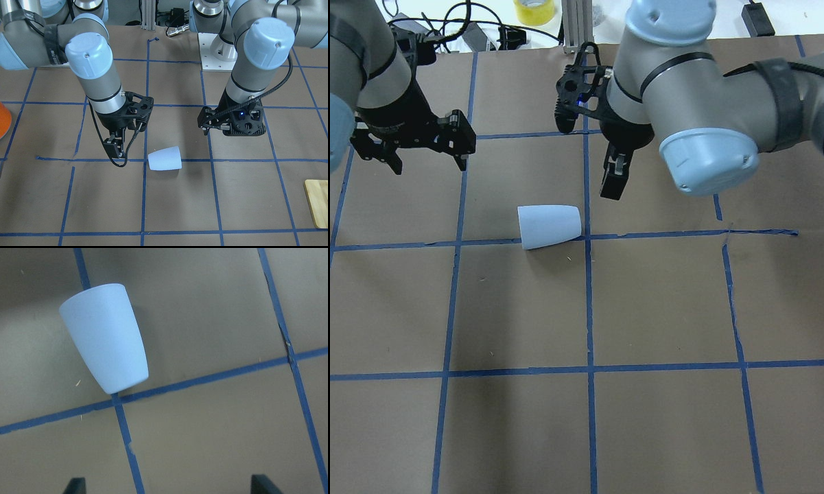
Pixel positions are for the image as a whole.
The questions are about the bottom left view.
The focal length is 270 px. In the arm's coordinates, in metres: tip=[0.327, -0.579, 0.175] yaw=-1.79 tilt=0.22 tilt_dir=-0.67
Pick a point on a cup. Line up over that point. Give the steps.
Cup: pixel (106, 336)
Going straight down, the gripper lands at: (144, 445)
Gap right in the picture ≈ -0.042 m
Gap up in the picture ≈ 0.121 m
Picture right, in the arm's axes = (cos(yaw), sin(yaw)) = (cos(-1.79), sin(-1.79)) = (-0.217, -0.976)
Picture up, in the arm's axes = (-sin(yaw), cos(yaw)) = (0.976, -0.217)
Move = gap right * picture right + gap up * picture up = -0.042 * (-0.217, -0.976) + 0.121 * (0.976, -0.217) = (0.127, 0.015) m
New position = tip + move = (0.327, -0.579) + (0.127, 0.015) = (0.454, -0.564) m
Length of the move = sqrt(0.127^2 + 0.015^2) = 0.128 m
Lined up before moving (within 0.02 m)? 0.128 >= 0.02, so no
